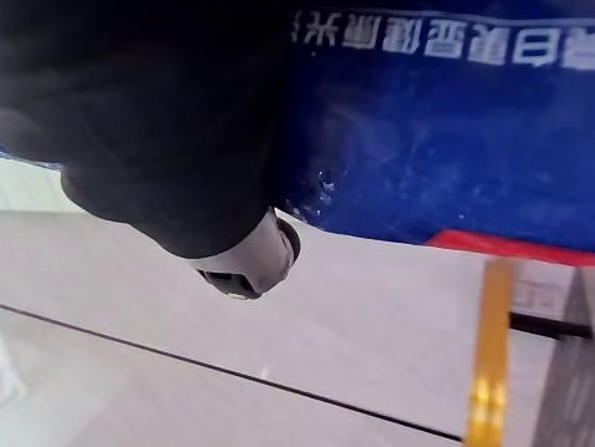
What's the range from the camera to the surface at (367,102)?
0.070 m
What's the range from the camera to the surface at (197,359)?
0.439 m
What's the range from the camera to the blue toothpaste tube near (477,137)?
0.065 m
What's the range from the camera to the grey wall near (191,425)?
0.500 m
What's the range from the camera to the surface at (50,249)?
0.464 m
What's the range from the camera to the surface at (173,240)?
0.074 m
